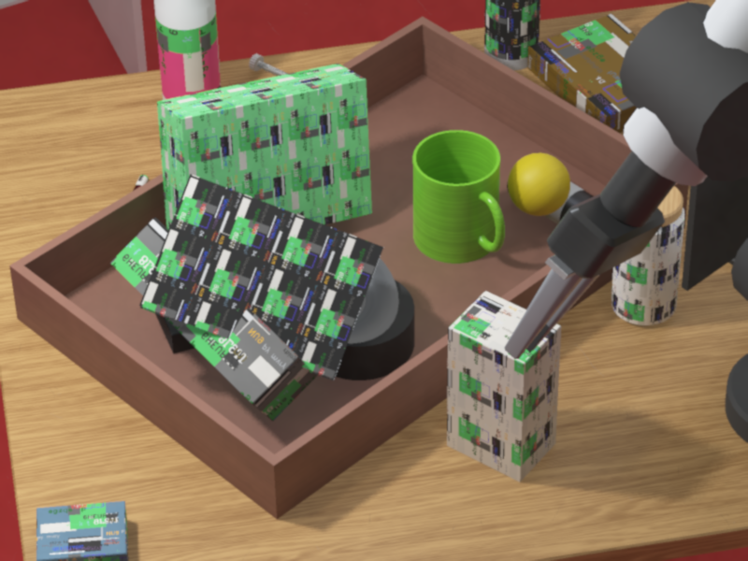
Which one is deeper in the image, the bolt at (260, 64) or the book at (261, 272)?
a: the book b: the bolt
-> b
depth of the box at (500, 389)
a: 2.46m b: 1.75m
-> a
When you look at this picture and think about how far things are from the camera, which would you say is nearer, the ball at (539, 184) or the surface at (683, 126)?
a: the surface at (683, 126) b: the ball at (539, 184)
-> a
Along the viewing direction, how far away is the surface at (76, 11)?
a: 9.06m b: 17.95m c: 4.57m d: 2.30m
-> c
Is the surface at (422, 71) farther from the camera than the surface at (228, 50), or is it the other way around?
a: the surface at (228, 50) b: the surface at (422, 71)
-> a
Can you tell me whether the surface at (144, 38) or the surface at (323, 101) is closer to the camera?
a: the surface at (144, 38) b: the surface at (323, 101)
-> b
Estimate the distance that separates the bolt at (260, 64) and the box at (500, 389).
a: 1.99m b: 1.18m c: 3.35m d: 0.70m
-> d
